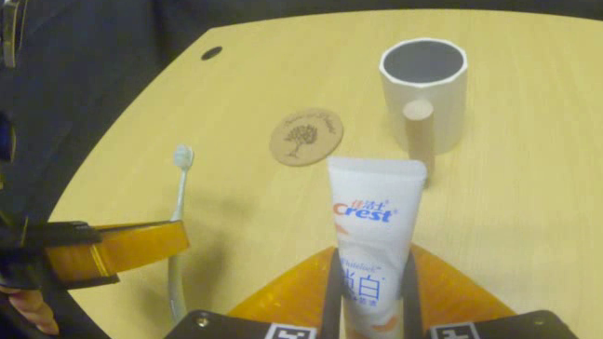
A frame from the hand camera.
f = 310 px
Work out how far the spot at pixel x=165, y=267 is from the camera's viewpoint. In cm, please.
Approx. 31.8 centimeters.
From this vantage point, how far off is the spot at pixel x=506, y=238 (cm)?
Approx. 20.4 centimeters.
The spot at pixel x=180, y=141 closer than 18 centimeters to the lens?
No.
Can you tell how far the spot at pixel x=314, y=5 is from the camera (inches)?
Approx. 24.5 inches.
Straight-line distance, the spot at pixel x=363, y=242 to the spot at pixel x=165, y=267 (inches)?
Approx. 11.5 inches.
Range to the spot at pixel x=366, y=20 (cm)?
Approx. 50.6 centimeters.
